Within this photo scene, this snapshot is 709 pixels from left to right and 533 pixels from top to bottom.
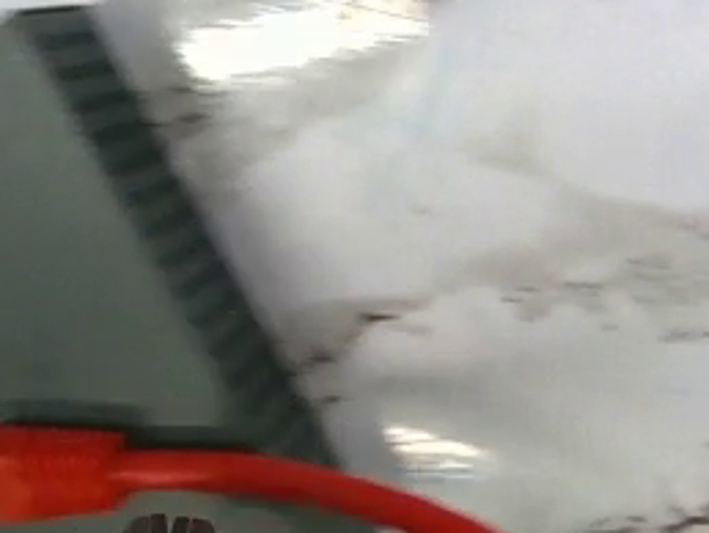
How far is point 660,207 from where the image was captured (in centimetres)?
15.9

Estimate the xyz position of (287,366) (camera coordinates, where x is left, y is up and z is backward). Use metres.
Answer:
(0.011, -0.017, -0.177)

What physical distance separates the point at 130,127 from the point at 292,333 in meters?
0.04

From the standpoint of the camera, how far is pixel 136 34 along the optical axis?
17.0 centimetres

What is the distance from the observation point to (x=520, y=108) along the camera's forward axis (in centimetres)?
16.0

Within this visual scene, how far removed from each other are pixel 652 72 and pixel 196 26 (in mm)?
66

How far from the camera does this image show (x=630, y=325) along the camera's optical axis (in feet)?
0.54

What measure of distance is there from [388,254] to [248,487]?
1.66 inches

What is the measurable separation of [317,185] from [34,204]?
43mm

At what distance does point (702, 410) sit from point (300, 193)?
68 mm

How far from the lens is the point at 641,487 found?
17.0cm

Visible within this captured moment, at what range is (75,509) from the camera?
0.15 meters

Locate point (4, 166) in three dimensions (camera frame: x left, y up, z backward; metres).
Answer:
(0.050, 0.014, -0.152)

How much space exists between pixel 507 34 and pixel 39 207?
70mm

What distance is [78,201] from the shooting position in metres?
0.15

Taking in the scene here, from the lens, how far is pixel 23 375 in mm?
159

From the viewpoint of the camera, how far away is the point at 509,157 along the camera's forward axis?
162 millimetres

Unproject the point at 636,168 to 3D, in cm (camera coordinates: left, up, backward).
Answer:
(-3.9, 1.3, -15.9)
